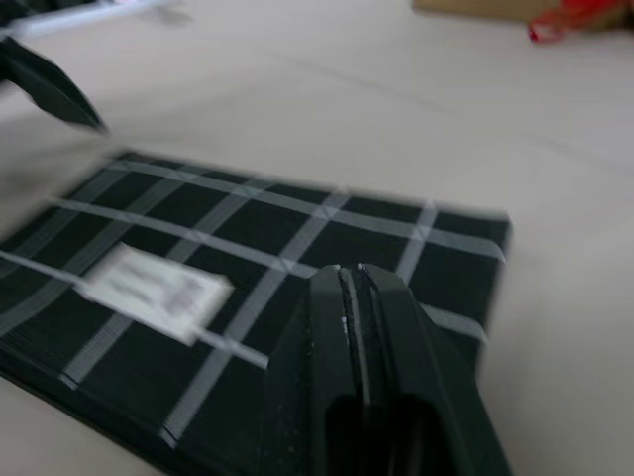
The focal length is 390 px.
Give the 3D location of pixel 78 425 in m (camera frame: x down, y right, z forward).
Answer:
(0.062, -0.078, 0.127)

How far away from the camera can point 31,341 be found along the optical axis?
14.9cm

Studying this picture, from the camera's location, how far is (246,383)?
0.125m

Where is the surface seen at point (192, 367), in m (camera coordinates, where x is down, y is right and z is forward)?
(0.043, -0.041, 0.131)

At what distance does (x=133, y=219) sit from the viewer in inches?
7.68

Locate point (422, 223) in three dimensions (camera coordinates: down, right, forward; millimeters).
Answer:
(-7, 47, 168)

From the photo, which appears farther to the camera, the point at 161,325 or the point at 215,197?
the point at 215,197

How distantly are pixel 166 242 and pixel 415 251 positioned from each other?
4.38 inches

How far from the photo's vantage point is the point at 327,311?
0.229 feet

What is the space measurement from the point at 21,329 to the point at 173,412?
0.267 ft

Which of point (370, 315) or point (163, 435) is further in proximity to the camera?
point (163, 435)

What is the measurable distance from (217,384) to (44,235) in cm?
13.6

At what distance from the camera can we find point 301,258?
0.161m

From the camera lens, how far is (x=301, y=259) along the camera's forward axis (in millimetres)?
160

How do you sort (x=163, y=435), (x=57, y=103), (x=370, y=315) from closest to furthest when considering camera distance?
(x=370, y=315) → (x=163, y=435) → (x=57, y=103)

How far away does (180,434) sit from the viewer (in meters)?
0.117

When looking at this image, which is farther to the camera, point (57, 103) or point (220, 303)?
point (57, 103)

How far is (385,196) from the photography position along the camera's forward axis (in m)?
0.185

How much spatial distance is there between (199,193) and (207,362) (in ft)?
0.329

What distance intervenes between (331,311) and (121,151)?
234mm

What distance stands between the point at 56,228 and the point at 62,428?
110 mm

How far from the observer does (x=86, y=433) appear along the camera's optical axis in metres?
0.125

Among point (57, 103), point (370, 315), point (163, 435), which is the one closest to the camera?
point (370, 315)
